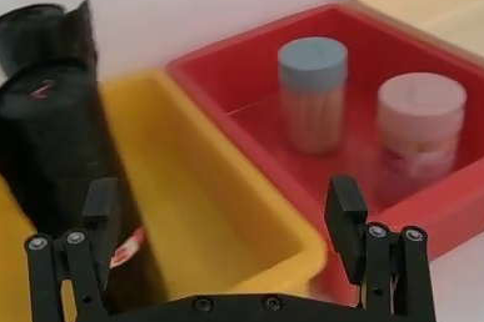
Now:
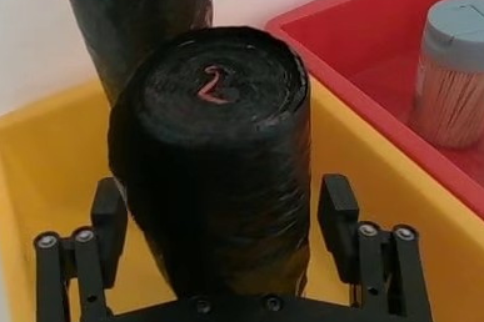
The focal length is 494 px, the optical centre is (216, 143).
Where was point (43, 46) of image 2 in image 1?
out of view
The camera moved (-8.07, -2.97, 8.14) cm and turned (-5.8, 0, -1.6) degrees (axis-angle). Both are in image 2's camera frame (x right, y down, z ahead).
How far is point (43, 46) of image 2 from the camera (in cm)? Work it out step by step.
Match in image 1: out of view, so can't triangulate
Depth by eye ≈ 30.2 cm
